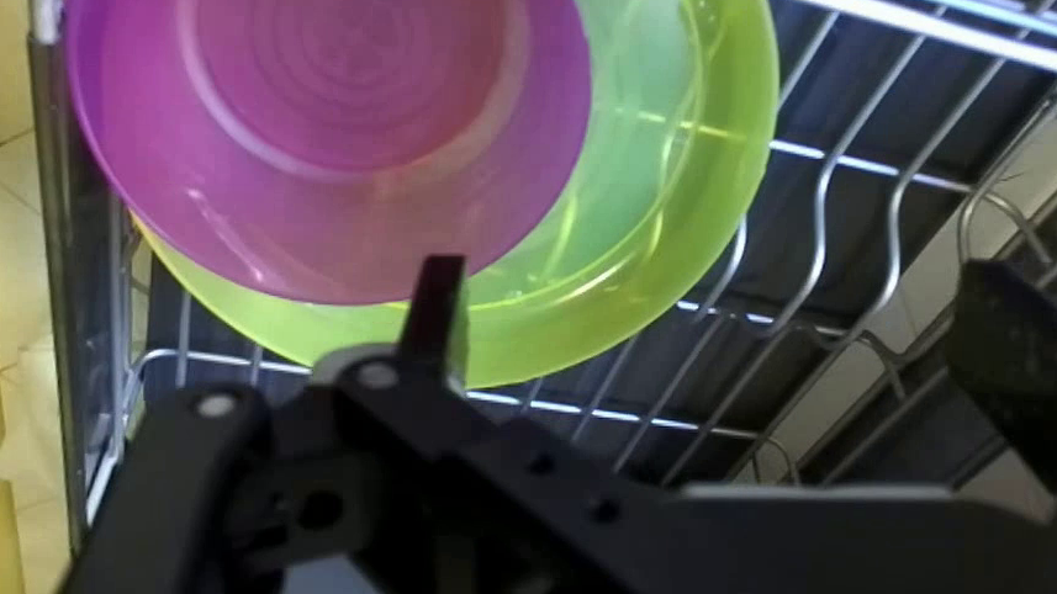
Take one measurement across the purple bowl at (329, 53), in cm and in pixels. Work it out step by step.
Physical span ~ 12.6 cm
Edges: (67, 21), (575, 160)
Span in pixels = sqrt((575 - 67)**2 + (160 - 21)**2) = 527 px
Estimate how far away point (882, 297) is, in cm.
35.0
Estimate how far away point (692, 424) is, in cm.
42.4
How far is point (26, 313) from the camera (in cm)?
43.5
